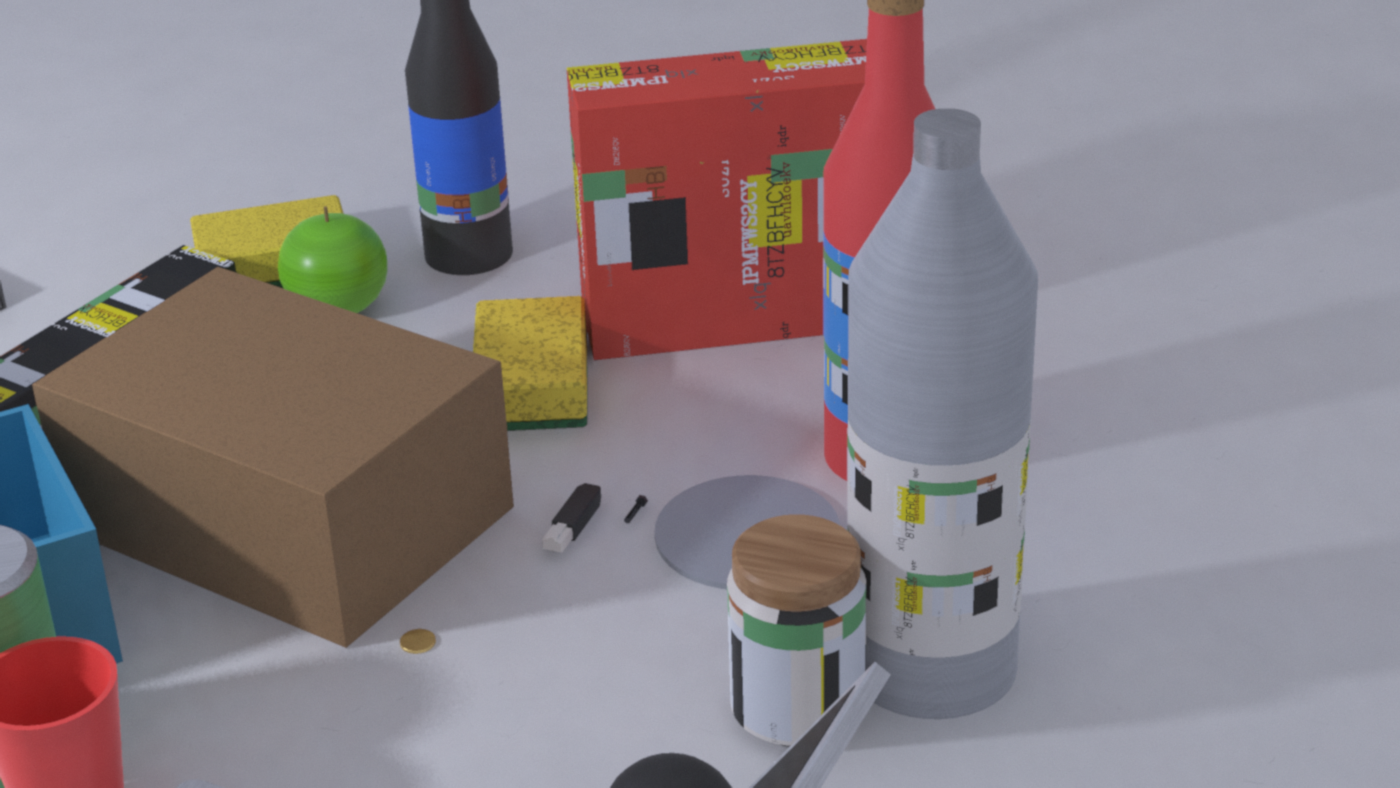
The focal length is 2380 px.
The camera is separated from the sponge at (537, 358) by 144 centimeters.
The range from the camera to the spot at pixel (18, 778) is 110 centimeters.
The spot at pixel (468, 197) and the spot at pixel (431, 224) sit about 4 centimeters from each other.
